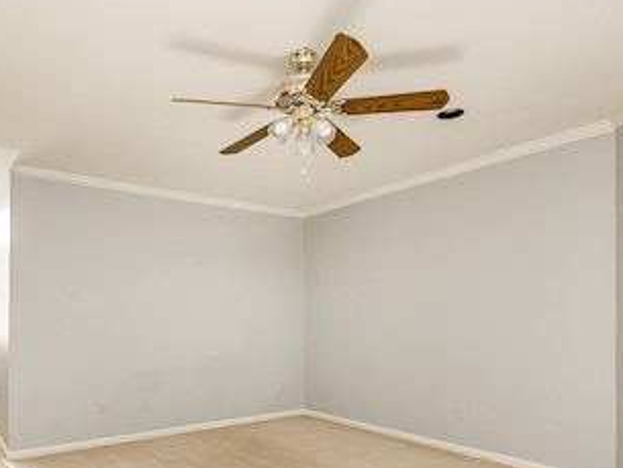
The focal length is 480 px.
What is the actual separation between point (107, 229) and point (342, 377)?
3023 millimetres

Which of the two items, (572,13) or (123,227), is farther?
(123,227)

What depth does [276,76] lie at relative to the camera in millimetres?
2778

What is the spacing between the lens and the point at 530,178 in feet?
13.8

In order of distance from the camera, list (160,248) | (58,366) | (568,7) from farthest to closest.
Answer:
1. (160,248)
2. (58,366)
3. (568,7)

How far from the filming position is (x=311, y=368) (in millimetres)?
5809

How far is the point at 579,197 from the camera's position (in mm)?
3907

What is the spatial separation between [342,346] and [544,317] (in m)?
2.20

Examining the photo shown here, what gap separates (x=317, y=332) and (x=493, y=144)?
286cm

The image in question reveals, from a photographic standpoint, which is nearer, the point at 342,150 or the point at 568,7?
the point at 568,7

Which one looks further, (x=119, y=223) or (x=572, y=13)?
(x=119, y=223)

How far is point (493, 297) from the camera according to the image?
4295 millimetres

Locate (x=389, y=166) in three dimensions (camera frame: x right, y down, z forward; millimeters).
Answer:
(653, -573, 4595)

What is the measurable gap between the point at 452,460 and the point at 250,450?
1751 millimetres

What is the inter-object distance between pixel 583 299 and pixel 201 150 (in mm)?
3107

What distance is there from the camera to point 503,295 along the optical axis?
4.23 meters

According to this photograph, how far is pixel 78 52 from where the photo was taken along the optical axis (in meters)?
2.43

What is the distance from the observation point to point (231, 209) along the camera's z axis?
18.3 ft

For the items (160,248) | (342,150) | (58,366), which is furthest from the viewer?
(160,248)

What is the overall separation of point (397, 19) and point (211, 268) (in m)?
3.59

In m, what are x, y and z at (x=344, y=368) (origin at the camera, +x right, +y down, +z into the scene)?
(0.33, 1.56, 5.42)

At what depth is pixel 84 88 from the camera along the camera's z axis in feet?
9.28

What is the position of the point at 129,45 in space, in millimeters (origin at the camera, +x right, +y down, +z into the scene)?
(-929, -922, 2410)
